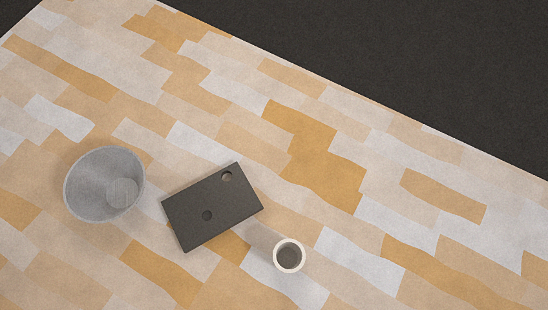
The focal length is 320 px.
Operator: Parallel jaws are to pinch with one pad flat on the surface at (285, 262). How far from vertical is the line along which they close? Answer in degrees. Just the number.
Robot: 0
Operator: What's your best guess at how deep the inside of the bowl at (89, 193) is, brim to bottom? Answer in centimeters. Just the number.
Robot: 5.7
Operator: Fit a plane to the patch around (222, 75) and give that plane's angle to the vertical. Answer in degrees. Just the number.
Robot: 90
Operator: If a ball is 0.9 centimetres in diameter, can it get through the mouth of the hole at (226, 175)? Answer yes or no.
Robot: Yes.
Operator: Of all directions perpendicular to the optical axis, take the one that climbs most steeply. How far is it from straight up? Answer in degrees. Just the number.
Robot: 69
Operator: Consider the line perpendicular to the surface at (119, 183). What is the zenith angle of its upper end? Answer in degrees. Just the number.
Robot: 0
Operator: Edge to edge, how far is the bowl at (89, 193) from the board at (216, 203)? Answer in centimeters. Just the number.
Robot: 3.0
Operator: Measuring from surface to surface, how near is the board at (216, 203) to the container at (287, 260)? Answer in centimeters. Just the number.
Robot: 6.2
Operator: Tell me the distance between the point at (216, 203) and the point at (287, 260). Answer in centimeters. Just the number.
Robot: 14.0
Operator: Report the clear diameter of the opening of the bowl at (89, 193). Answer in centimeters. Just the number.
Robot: 11.1
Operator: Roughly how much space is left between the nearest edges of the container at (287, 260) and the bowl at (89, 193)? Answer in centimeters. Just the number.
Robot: 20.3
